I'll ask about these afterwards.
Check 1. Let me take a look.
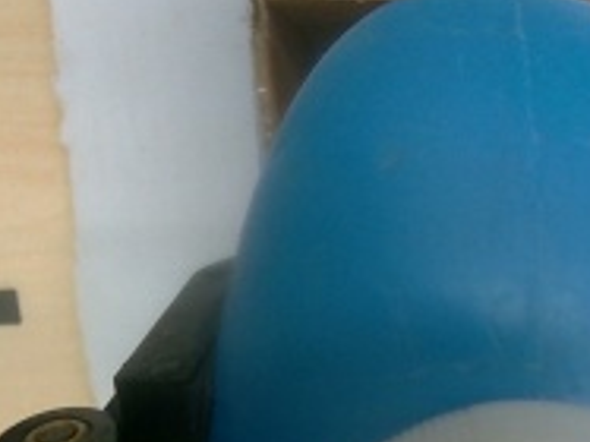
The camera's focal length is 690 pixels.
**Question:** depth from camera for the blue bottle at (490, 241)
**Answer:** approximately 6.7 centimetres

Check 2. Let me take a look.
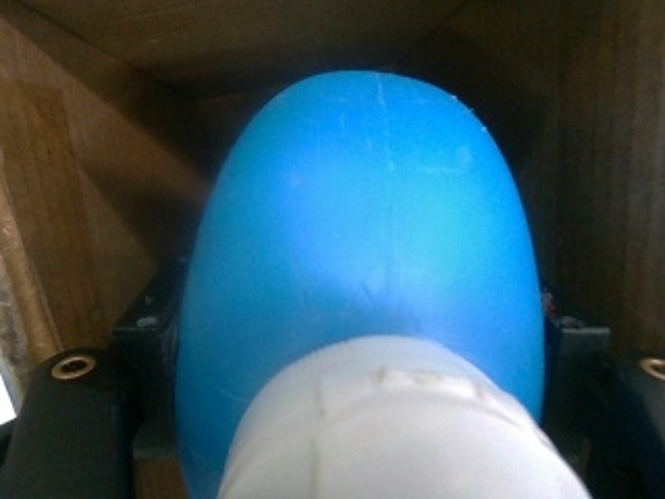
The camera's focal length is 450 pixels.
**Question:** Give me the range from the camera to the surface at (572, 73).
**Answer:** approximately 9.3 centimetres

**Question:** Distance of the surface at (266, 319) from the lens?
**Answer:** approximately 6.7 centimetres

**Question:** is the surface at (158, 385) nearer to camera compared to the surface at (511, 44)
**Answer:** yes

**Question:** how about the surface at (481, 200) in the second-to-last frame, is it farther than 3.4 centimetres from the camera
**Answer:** yes

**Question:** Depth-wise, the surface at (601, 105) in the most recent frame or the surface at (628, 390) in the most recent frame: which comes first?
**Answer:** the surface at (628, 390) in the most recent frame

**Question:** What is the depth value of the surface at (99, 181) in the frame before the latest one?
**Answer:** approximately 40.0 centimetres

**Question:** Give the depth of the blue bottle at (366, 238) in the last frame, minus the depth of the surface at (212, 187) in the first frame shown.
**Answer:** -32.7 centimetres

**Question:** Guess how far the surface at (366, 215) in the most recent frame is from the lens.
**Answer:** approximately 6.6 centimetres

